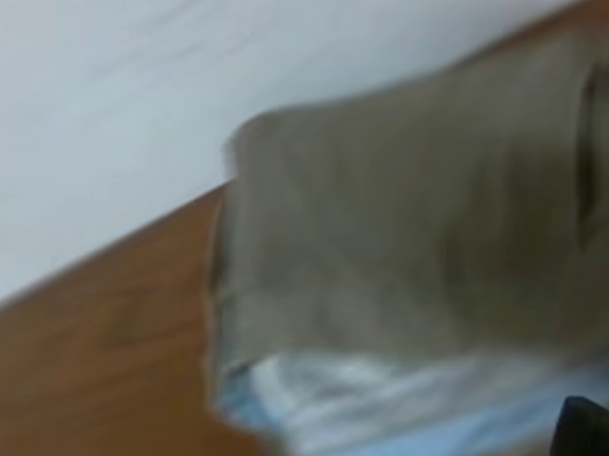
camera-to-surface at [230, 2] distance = 0.348 m
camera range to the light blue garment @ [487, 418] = 0.241 m
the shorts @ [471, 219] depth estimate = 0.292 m
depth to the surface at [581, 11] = 0.403 m
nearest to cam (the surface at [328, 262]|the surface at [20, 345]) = The surface at [328, 262]
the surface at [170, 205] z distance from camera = 0.479 m
